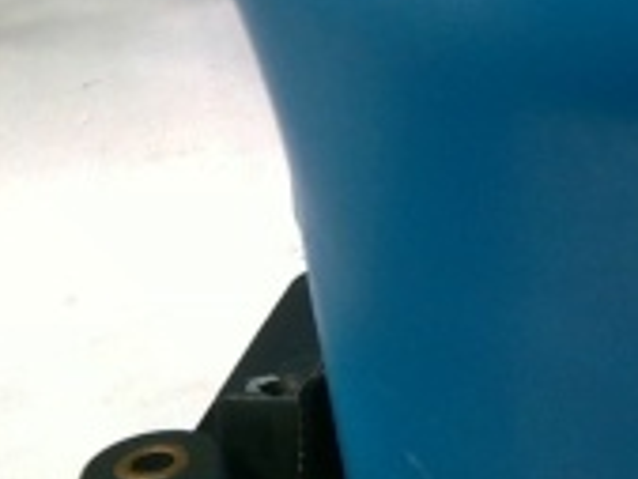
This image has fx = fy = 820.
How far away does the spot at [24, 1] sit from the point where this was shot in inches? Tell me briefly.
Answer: Roughly 19 inches from the viewpoint.
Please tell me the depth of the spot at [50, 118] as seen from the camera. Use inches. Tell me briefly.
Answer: The spot at [50, 118] sits about 15 inches away.
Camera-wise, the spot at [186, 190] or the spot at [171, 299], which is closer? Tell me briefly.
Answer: Closer: the spot at [171, 299]
